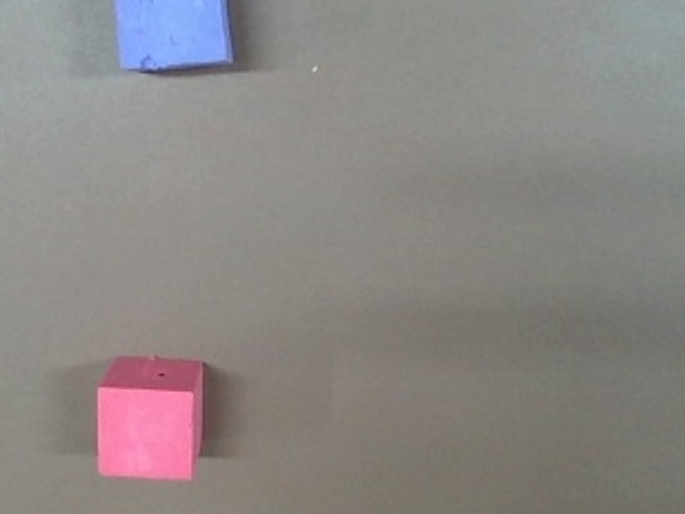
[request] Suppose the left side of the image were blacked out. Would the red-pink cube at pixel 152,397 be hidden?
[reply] Yes
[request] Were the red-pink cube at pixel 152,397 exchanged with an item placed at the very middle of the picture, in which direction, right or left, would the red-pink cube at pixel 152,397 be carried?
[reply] Right
